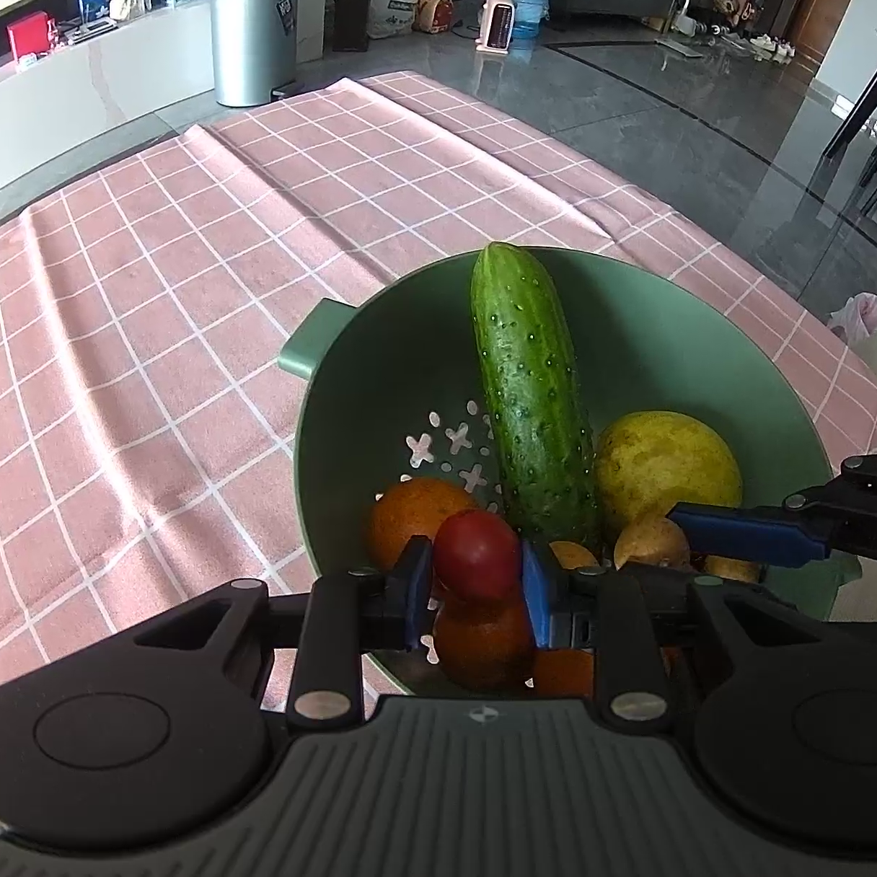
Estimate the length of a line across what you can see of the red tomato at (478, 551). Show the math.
Physical span ≈ 2.7 cm
Endpoints: (478, 510), (478, 601)
Apparent span = 601 − 510 = 91 px
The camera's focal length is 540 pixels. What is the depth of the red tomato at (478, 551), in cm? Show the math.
Depth = focal length × physical span ÷ apparent span = 540 × 2.7 ÷ 91 = 16.0 cm
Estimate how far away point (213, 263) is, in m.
0.30
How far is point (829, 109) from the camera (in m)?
2.77
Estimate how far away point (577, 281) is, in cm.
23.1
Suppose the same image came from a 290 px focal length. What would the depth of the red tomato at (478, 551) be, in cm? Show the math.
Depth = focal length × physical span ÷ apparent span = 290 × 2.7 ÷ 91 = 8.6 cm
